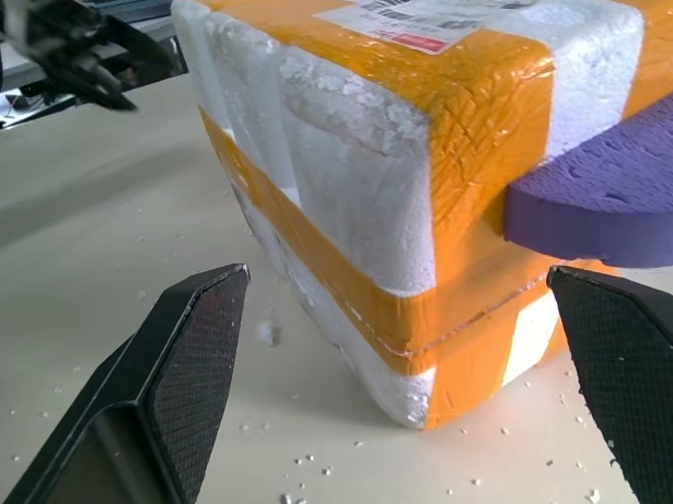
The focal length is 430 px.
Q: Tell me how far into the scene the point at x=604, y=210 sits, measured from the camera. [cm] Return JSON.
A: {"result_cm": 10.2}
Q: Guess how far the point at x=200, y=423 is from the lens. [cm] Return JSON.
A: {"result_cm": 7.3}
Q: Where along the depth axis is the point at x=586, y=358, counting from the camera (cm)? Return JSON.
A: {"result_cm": 8.7}
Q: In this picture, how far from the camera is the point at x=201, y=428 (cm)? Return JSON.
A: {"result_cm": 7.3}
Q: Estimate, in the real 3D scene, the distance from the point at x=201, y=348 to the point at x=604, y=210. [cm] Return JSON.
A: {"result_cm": 9.5}
